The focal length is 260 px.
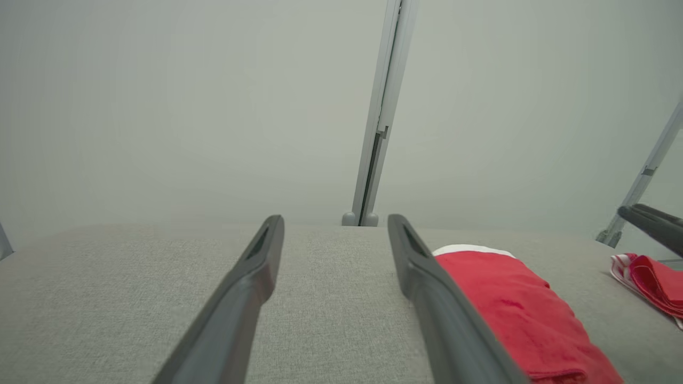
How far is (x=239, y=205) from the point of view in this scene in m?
0.736

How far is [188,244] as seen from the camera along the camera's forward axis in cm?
35.3

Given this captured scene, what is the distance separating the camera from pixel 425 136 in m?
0.733

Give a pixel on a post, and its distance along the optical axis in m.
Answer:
(375,133), 0.714 m

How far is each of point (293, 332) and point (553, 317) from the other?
9.24 inches

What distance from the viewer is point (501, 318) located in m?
0.228

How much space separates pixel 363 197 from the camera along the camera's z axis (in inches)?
31.67

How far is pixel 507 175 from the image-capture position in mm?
831

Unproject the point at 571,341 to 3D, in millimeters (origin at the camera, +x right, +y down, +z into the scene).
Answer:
(195, 117, 214)

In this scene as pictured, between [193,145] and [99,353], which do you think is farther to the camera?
[193,145]

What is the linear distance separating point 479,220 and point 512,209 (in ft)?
0.405

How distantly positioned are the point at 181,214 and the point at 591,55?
123.0cm

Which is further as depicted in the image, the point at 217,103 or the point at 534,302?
the point at 217,103

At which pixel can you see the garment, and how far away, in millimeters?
(513, 304), 237 millimeters

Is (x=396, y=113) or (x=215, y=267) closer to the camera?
(x=215, y=267)

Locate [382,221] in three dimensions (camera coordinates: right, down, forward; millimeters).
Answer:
(130, 53, 835)

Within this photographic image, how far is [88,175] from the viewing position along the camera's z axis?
0.635 metres

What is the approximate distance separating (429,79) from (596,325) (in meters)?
0.599

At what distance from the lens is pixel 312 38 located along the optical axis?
58.7cm
